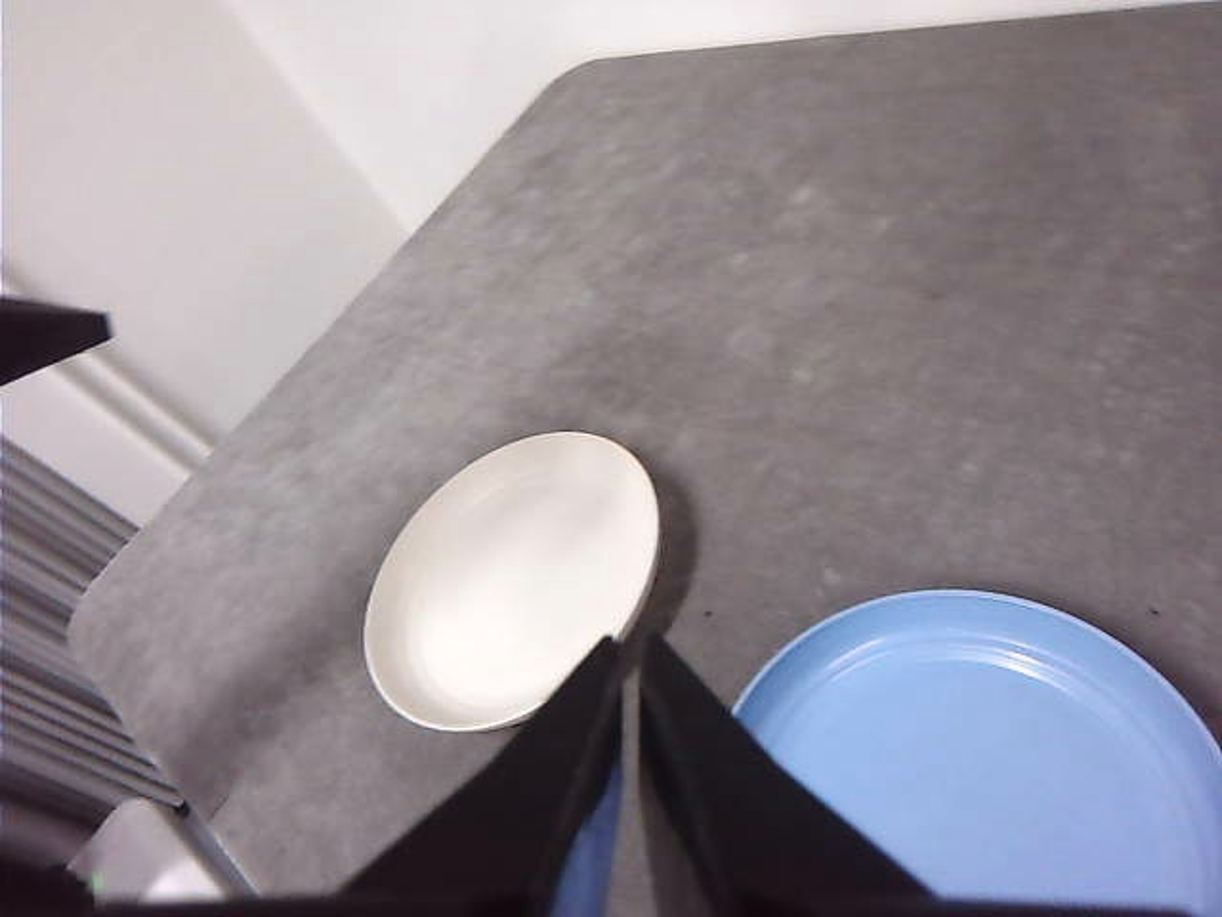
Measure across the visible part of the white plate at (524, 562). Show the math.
True span ≈ 19.9 cm
Edges: (380, 691), (641, 466)
Span in pixels = √((641 − 380)² + (691 − 466)²) = 345 px
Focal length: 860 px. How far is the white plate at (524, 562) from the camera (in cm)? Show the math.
Distance = focal length × true span ÷ span in pixels = 860 × 19.9 ÷ 345 = 49.6 cm
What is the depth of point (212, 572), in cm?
67.5
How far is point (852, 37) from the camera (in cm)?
74.1
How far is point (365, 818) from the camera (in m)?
0.474
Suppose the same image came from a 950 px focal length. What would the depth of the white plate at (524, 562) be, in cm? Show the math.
Distance = focal length × true span ÷ span in pixels = 950 × 19.9 ÷ 345 = 54.8 cm
